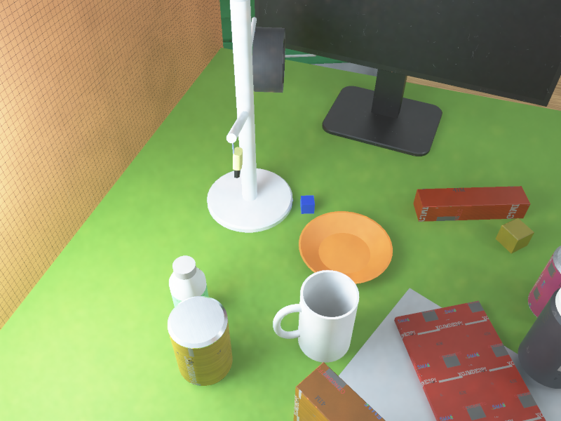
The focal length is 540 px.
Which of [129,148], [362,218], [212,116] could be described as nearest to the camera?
[362,218]

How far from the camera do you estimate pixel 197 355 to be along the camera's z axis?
65.5 centimetres

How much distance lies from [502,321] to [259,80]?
0.525 m

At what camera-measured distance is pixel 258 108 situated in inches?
44.92

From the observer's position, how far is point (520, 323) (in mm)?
790

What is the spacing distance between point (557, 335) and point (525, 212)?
1.037 ft

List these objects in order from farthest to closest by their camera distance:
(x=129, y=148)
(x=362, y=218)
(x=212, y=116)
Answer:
(x=212, y=116) → (x=129, y=148) → (x=362, y=218)

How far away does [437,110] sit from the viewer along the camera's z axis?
1.123m

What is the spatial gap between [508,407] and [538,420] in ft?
0.120

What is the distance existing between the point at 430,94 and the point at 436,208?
14.98 inches

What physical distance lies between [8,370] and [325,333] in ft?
1.424

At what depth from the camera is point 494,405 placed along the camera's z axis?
2.277 ft

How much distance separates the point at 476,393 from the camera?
705 millimetres

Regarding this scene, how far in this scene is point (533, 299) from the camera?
31.16 inches

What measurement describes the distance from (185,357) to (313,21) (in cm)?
66.6

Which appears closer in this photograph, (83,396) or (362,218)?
(83,396)

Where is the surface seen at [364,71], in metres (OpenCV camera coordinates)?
(0.365, -0.606, 2.348)

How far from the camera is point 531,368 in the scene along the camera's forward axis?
0.716 meters

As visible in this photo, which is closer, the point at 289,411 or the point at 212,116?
the point at 289,411

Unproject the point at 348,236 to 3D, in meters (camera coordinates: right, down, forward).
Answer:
(0.114, 0.043, 0.896)

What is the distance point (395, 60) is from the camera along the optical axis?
39.58 inches

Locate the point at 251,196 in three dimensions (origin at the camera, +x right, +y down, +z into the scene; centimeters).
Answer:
(-5.0, -2.5, 92.7)

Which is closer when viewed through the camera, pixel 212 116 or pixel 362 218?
pixel 362 218
